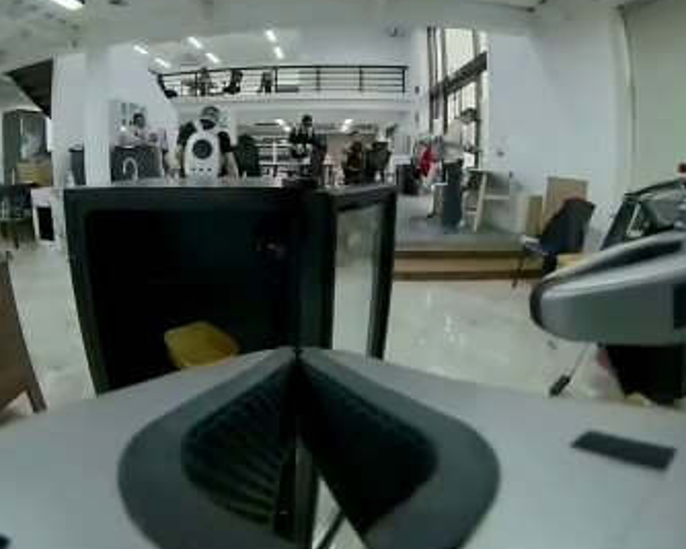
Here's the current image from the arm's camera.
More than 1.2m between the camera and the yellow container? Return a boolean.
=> False
